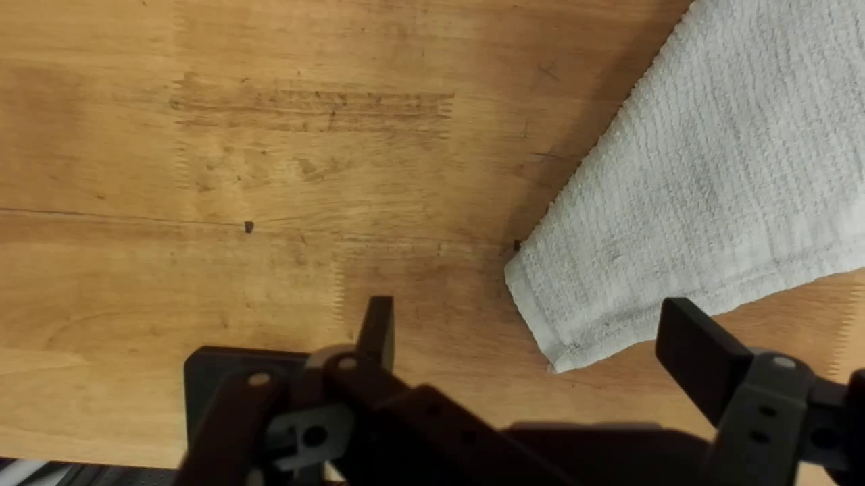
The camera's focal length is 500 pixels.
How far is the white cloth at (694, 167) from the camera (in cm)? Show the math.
True size ≈ 13.1 cm
Edges: (655, 58), (743, 302)
Size in pixels = √((743 - 655)² + (302 - 58)²) = 259 px
Distance = focal length · true size / size in pixels = 500 · 13.1 / 259 = 25.3 cm
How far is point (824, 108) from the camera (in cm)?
23.1
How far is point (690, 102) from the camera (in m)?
0.226
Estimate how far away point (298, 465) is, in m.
0.114
